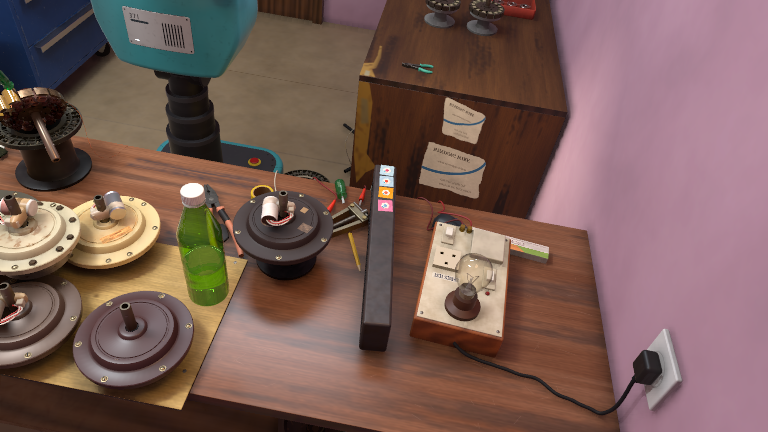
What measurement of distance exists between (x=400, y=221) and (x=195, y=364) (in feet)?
1.60

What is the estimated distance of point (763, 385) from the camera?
575 millimetres

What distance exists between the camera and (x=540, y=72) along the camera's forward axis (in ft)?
5.39

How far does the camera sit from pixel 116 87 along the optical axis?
2730 mm

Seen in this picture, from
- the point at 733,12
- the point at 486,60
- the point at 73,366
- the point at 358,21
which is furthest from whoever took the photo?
the point at 358,21

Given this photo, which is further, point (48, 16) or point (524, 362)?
point (48, 16)

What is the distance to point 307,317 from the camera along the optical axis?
3.144 feet

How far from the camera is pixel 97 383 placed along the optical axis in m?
0.79

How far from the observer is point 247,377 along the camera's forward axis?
0.87m

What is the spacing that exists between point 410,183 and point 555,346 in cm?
87.3

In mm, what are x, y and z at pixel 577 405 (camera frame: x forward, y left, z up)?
(895, -311, -304)

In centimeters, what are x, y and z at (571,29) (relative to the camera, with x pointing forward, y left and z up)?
(167.7, -56.4, 56.1)

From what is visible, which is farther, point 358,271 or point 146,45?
point 146,45

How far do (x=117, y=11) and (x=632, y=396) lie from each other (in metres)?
1.45

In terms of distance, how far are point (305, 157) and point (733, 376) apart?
207.0 cm

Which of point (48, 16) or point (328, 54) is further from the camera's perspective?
point (328, 54)

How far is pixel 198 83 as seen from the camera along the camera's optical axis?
63.54 inches

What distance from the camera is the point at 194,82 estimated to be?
1.61 meters

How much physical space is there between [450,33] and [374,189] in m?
0.88

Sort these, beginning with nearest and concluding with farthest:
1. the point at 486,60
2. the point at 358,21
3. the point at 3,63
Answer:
1. the point at 486,60
2. the point at 3,63
3. the point at 358,21

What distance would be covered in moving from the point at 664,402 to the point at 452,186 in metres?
1.05

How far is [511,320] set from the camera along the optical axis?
3.289 ft

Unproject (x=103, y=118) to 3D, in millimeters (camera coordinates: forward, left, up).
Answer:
(2544, 1281, 445)
